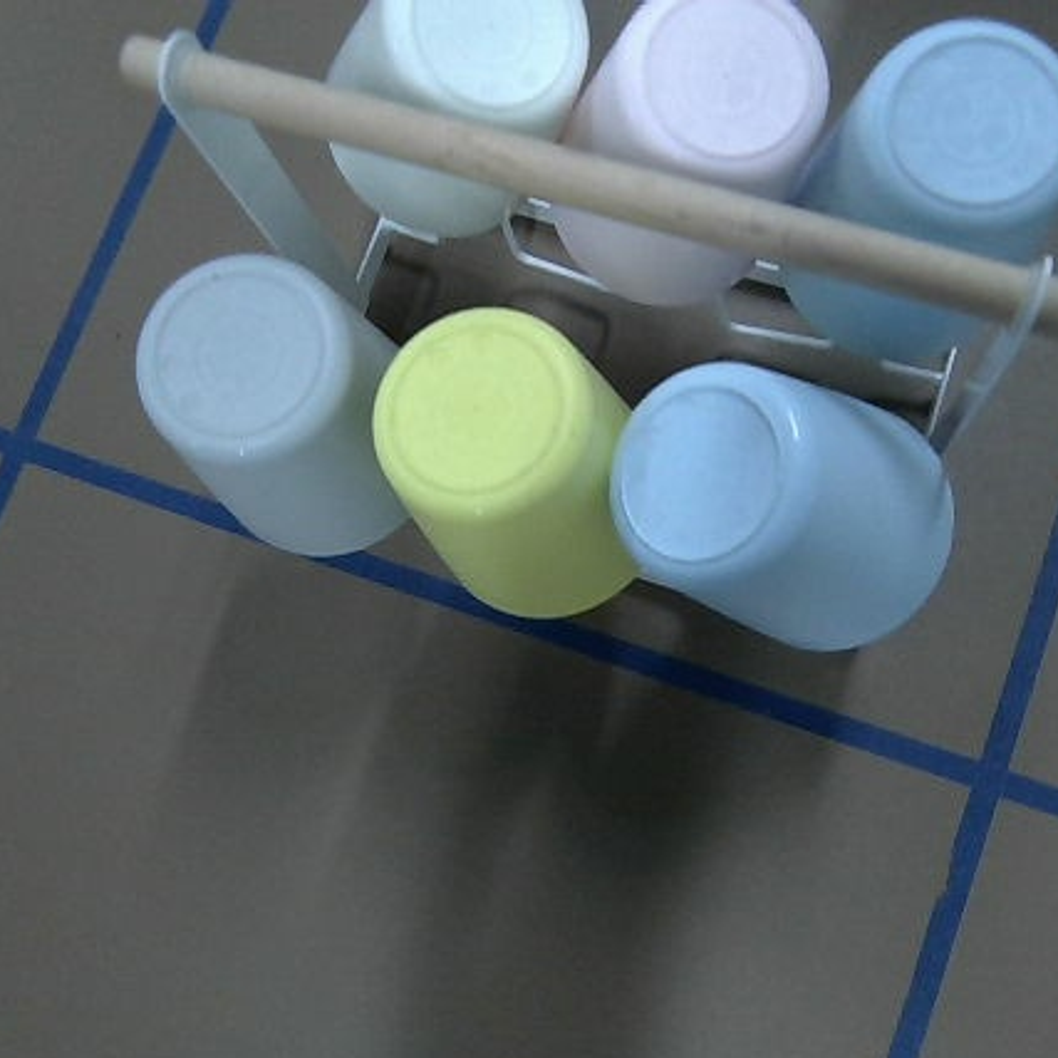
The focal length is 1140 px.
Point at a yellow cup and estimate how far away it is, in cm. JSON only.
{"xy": [499, 427], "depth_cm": 27.9}
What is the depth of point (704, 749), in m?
0.420
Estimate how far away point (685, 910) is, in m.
0.411
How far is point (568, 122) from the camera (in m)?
0.323
